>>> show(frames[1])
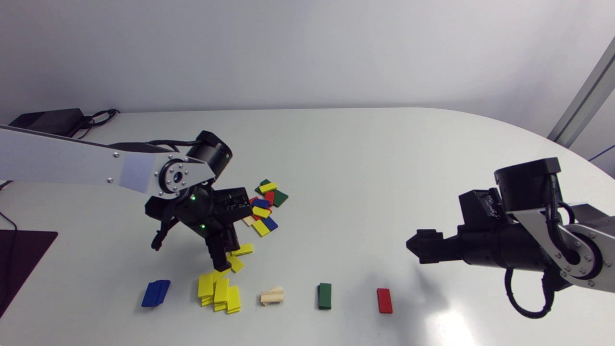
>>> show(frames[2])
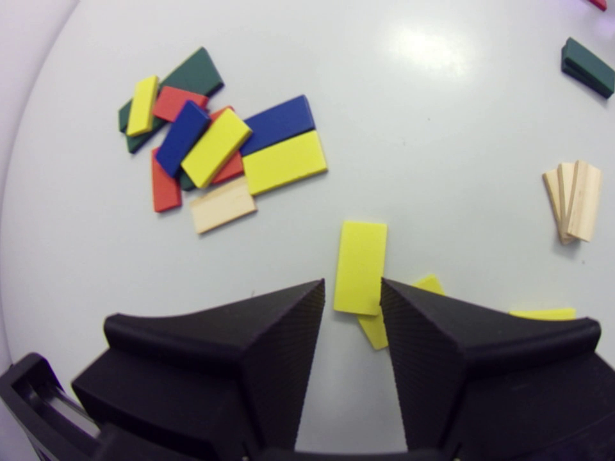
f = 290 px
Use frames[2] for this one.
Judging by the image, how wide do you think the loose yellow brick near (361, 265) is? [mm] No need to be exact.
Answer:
21
